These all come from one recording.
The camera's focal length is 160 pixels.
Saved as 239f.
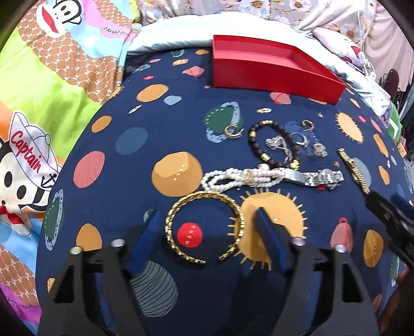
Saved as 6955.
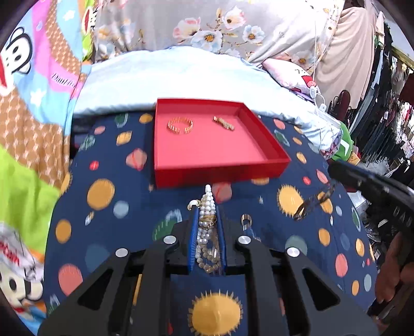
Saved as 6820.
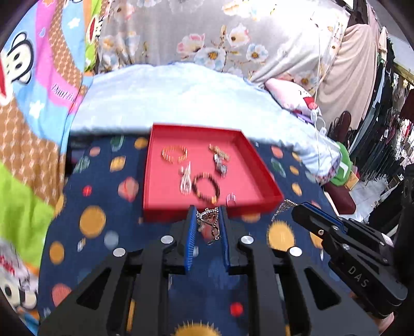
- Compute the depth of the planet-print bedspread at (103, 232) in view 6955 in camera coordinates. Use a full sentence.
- As far as I can tell, the planet-print bedspread at (103, 232) in view 6955 is 17.4 cm from the camera.
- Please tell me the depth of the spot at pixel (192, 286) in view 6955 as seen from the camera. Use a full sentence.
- Measured from the camera, the spot at pixel (192, 286) in view 6955 is 15.5 cm away.
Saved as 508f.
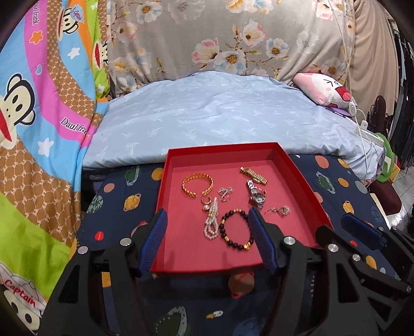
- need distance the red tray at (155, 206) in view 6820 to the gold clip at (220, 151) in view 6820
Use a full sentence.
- The segment joining the red tray at (155, 206) in view 6820 and the gold clip at (220, 151) in view 6820 has a length of 24.6 cm.
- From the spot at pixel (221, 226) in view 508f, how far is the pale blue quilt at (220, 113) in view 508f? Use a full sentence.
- Measured point to point, the spot at pixel (221, 226) in view 508f and the pale blue quilt at (220, 113) in view 508f are 37.9 cm apart.
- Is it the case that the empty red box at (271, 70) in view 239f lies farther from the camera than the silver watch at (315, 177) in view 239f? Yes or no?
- yes
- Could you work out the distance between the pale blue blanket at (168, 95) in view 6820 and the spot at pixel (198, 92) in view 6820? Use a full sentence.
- As the crow flies, the pale blue blanket at (168, 95) in view 6820 to the spot at pixel (198, 92) in view 6820 is 16.3 cm.
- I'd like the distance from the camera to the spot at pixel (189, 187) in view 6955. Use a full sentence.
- As far as I can tell, the spot at pixel (189, 187) in view 6955 is 25.6 cm from the camera.
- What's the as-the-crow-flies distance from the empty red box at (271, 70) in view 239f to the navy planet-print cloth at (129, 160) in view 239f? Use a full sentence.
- In the real scene, the empty red box at (271, 70) in view 239f and the navy planet-print cloth at (129, 160) in view 239f are separated by 22.3 cm, point to point.
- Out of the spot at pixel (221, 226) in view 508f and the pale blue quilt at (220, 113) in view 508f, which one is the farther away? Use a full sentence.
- Comparing how far the spot at pixel (221, 226) in view 508f and the pale blue quilt at (220, 113) in view 508f are from the camera, the farther is the pale blue quilt at (220, 113) in view 508f.
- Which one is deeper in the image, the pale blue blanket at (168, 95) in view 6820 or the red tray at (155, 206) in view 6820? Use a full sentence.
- When the red tray at (155, 206) in view 6820 and the pale blue blanket at (168, 95) in view 6820 are compared by camera distance, the farther is the pale blue blanket.
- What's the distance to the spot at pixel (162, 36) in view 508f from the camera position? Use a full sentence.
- The estimated depth of the spot at pixel (162, 36) in view 508f from the camera is 69.8 cm.
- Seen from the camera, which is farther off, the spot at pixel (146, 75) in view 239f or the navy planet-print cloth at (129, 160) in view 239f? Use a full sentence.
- Between the spot at pixel (146, 75) in view 239f and the navy planet-print cloth at (129, 160) in view 239f, the one lying at greater depth is the spot at pixel (146, 75) in view 239f.
